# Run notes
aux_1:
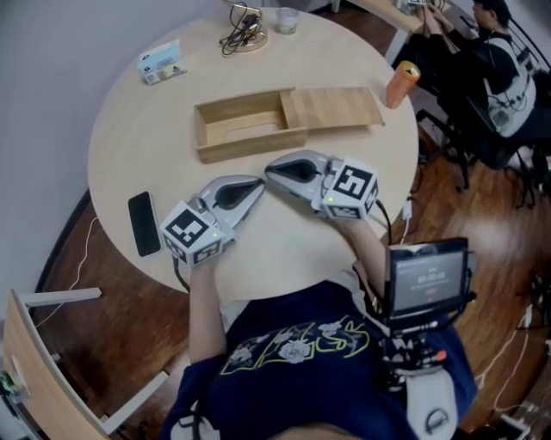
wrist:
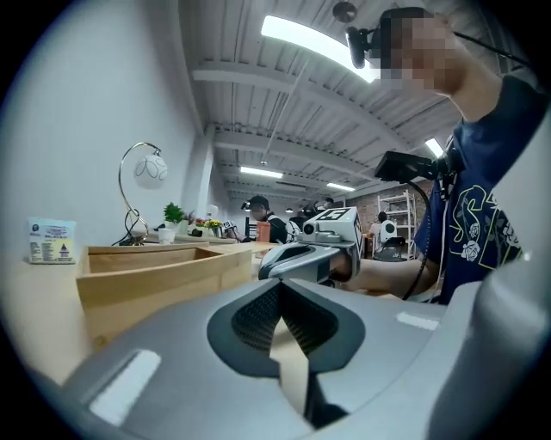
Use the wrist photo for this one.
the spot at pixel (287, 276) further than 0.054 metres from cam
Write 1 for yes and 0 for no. 1
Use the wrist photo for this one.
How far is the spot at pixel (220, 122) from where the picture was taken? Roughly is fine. It's roughly 2.6 metres from the lens.
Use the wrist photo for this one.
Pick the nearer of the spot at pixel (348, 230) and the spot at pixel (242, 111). Going with the spot at pixel (348, 230).
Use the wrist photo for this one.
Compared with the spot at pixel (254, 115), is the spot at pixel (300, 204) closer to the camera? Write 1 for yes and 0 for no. 0
